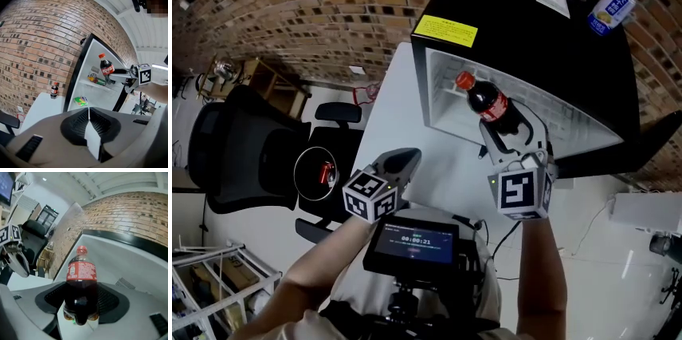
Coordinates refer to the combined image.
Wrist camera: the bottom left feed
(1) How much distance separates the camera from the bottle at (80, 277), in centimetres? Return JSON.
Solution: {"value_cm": 9.8}
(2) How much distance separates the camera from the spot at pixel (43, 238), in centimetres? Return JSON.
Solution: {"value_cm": 65.7}
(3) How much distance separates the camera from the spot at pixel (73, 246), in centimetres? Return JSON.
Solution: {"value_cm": 21.4}
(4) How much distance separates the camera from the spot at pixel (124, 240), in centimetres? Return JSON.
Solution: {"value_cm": 8.6}
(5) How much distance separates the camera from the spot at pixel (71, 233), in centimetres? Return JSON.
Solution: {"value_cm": 118.8}
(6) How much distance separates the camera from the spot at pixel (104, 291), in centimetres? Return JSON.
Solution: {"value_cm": 7.9}
